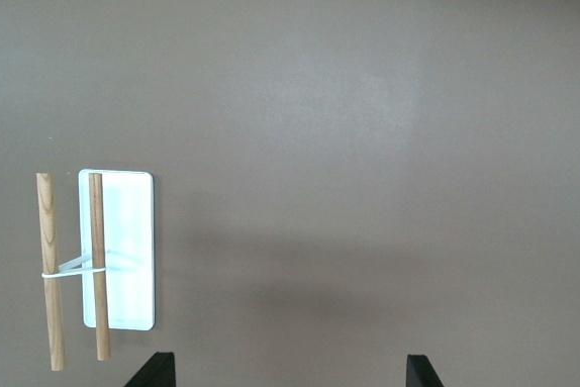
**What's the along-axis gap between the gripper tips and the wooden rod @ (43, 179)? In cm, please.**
The wooden rod @ (43, 179) is 24.6 cm ahead.

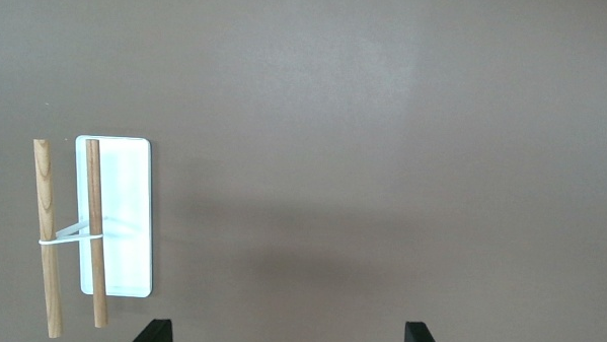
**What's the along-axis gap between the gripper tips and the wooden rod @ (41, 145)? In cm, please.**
The wooden rod @ (41, 145) is 24.5 cm ahead.

